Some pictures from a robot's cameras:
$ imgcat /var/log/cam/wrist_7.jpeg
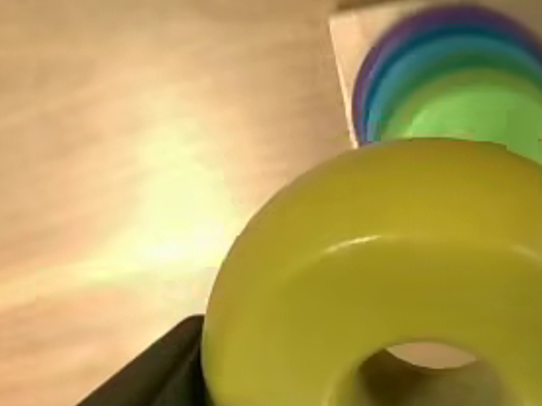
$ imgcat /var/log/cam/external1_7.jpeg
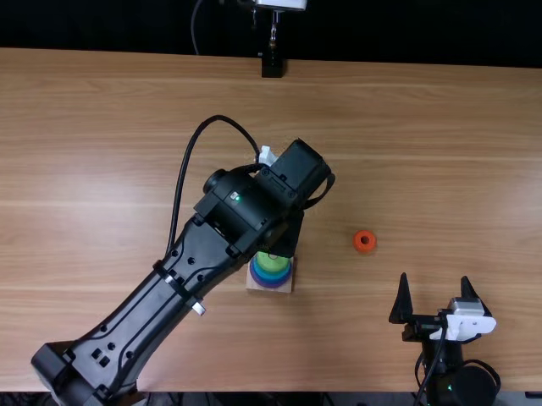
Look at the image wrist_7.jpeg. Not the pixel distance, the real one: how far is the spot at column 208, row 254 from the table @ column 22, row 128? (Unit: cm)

9.2 cm.

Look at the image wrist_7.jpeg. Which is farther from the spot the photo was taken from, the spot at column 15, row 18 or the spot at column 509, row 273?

The spot at column 15, row 18.

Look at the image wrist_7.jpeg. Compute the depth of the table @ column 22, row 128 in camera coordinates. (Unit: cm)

33.7 cm.

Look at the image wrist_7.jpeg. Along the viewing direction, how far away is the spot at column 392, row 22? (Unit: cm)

28.0 cm.

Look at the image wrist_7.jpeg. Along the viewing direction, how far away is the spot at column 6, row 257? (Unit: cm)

35.6 cm.

